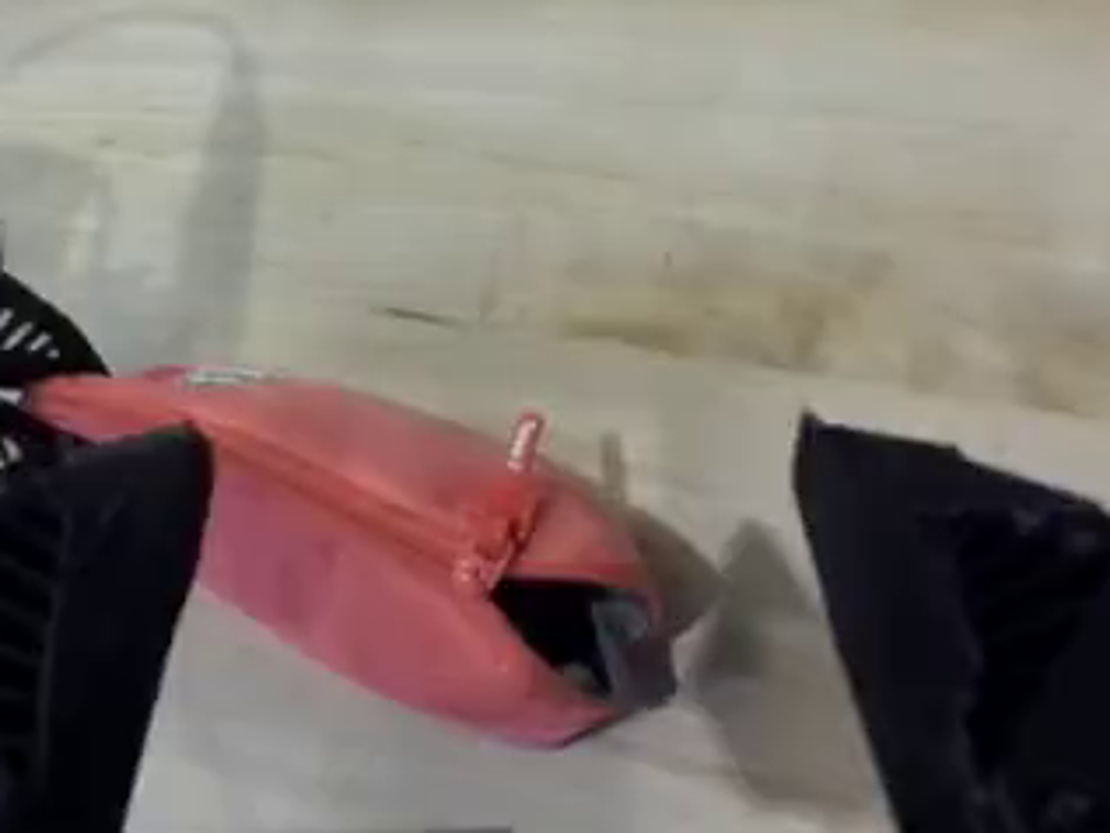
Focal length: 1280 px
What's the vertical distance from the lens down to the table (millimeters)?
426 mm.
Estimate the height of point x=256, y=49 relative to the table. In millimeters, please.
0 mm.
